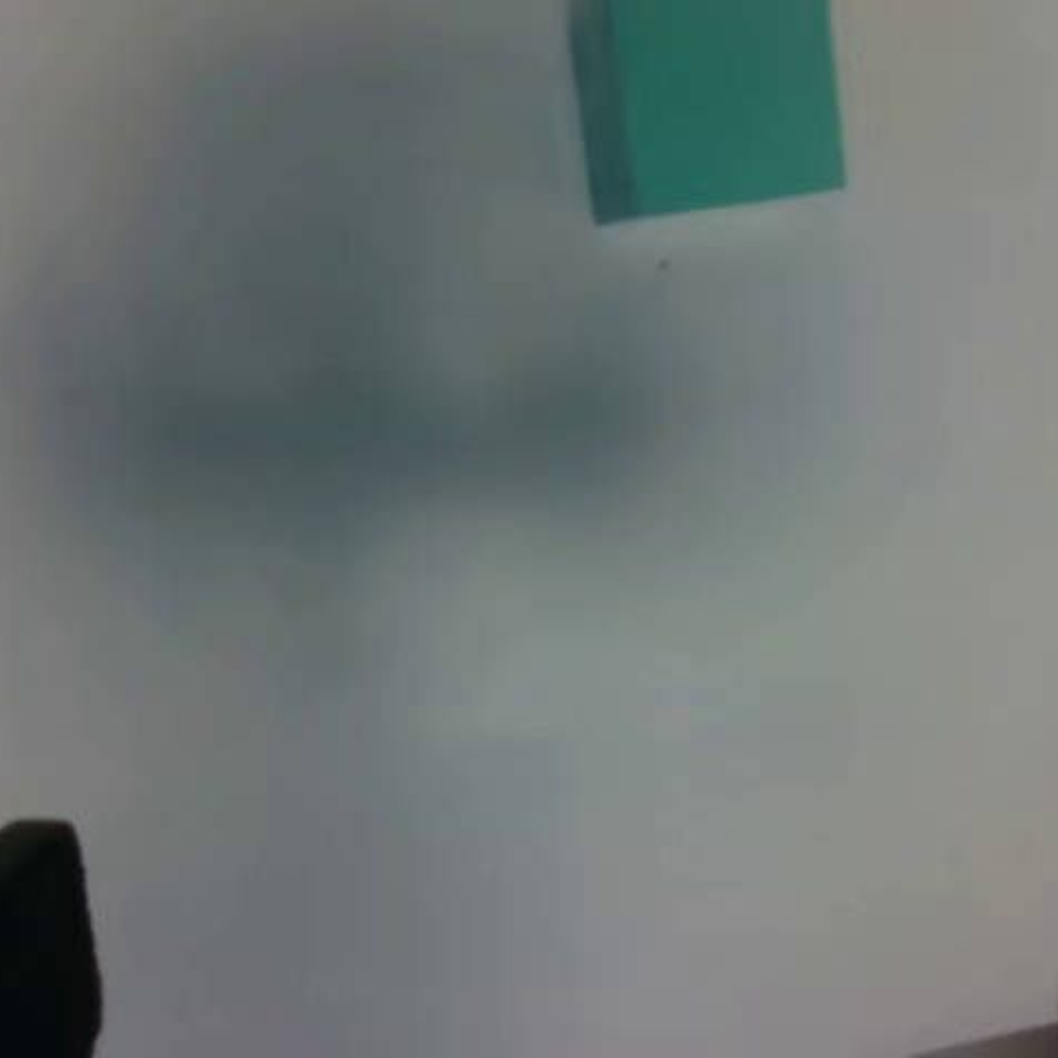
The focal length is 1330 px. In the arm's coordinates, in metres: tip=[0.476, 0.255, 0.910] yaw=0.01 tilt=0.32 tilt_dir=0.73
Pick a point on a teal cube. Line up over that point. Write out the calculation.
Teal cube: at (706, 100)
Where the gripper would land: (382, 529)
Offset right in the picture ~ 0.060 m
Offset up in the picture ~ 0.085 m
Picture right, in the arm's axes = (cos(yaw), sin(yaw)) = (cos(0.01), sin(0.01)) = (1.000, 0.010)
Picture up, in the arm's axes = (-sin(yaw), cos(yaw)) = (-0.010, 1.000)
Move = offset right * picture right + offset up * picture up = 0.060 * (1.000, 0.010) + 0.085 * (-0.010, 1.000) = (0.059, 0.086) m
New position = tip + move = (0.476, 0.255) + (0.059, 0.086) = (0.535, 0.341) m
Distance to move = sqrt(0.059**2 + 0.086**2) = 0.104 m
Already lined up (within 0.02 m)? 0.104 >= 0.02, so no
